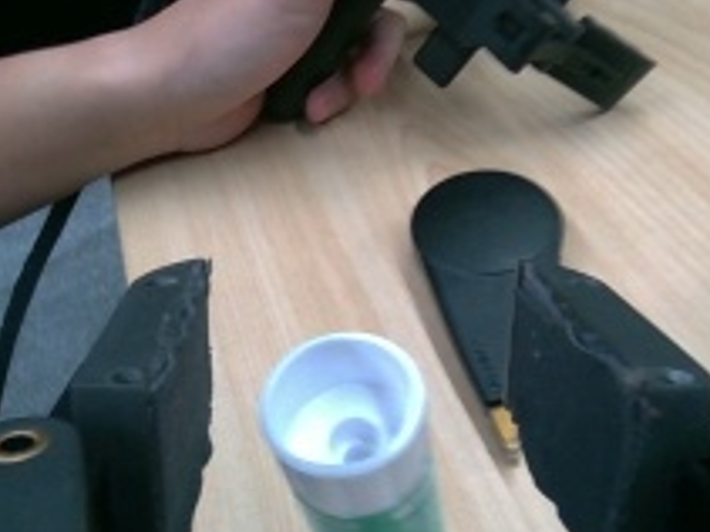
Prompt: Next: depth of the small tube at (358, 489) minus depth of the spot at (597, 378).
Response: It's 3.7 centimeters farther away.

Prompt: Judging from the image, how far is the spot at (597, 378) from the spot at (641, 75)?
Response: Just about 23.3 centimeters.

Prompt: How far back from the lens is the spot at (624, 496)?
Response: The depth is 7.7 centimeters.

